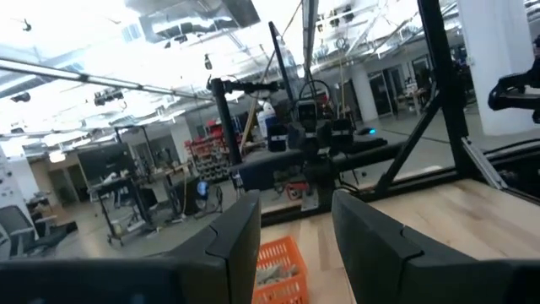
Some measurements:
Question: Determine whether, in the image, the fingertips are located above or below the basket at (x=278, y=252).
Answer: above

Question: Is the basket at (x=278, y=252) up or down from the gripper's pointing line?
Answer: down

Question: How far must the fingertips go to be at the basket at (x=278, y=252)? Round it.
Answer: ~44 cm

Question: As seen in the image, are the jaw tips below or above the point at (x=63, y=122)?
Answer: below

